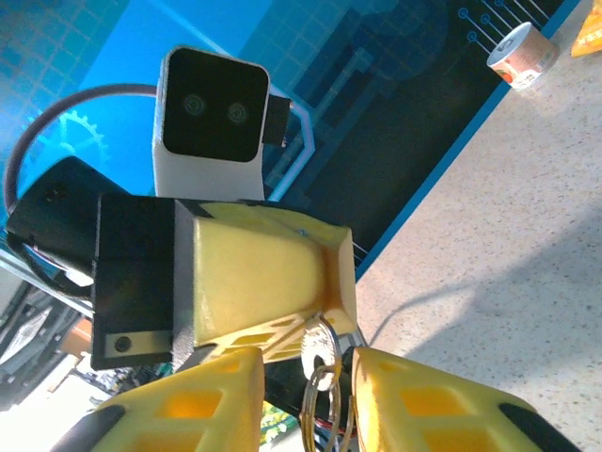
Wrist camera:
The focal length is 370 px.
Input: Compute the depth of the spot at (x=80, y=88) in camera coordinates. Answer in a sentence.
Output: I'd say 63.4 centimetres.
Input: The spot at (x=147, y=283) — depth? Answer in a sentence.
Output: The depth is 14.1 centimetres.
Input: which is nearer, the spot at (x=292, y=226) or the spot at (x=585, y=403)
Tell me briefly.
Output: The spot at (x=292, y=226).
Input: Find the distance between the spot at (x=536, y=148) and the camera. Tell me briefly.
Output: 45.6 centimetres, roughly.
